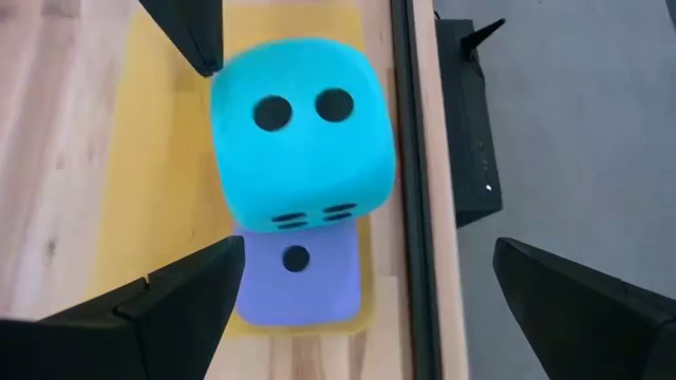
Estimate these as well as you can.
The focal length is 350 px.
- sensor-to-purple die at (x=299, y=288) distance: 20.9cm
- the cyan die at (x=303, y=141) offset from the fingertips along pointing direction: 5.0cm
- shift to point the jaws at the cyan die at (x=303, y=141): Left 2.6cm, up 2.3cm
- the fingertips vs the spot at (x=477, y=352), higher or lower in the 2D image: Higher
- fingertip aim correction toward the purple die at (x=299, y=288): Left 3.5cm, down 7.3cm
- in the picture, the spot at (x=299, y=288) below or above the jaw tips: Below
